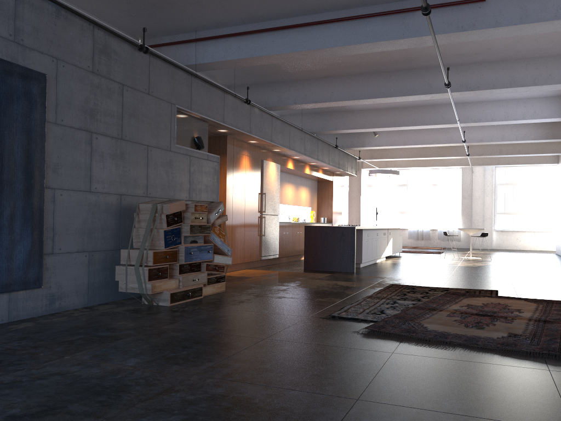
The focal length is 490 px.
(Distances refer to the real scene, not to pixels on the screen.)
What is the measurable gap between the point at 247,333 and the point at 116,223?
266cm

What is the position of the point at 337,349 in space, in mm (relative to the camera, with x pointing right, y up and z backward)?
(289, -1027, -3883)

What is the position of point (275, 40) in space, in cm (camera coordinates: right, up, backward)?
(-38, 263, -708)

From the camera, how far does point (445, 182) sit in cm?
2273

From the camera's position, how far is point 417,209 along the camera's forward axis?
2315 centimetres

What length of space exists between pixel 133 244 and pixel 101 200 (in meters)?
0.65

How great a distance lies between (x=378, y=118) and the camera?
12.4m

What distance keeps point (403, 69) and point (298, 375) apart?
746 centimetres

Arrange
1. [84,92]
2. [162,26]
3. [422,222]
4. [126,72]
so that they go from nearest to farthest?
[84,92] < [126,72] < [162,26] < [422,222]

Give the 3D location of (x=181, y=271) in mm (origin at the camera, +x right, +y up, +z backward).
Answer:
(-1526, -642, -6169)

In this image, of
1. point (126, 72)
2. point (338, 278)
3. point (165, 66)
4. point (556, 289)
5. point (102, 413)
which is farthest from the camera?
point (338, 278)

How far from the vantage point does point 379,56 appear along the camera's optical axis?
336 inches

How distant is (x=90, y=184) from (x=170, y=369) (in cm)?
318

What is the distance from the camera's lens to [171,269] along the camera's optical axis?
242 inches

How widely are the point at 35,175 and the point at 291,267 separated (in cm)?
677

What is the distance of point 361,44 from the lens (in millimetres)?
6627

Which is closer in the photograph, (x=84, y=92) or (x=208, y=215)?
(x=84, y=92)

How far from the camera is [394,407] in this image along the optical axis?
266 cm

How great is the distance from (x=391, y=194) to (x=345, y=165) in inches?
332

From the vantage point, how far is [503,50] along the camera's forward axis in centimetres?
814

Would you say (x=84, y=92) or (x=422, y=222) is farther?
(x=422, y=222)

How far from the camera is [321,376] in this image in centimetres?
318

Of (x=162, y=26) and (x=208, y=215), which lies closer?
(x=208, y=215)
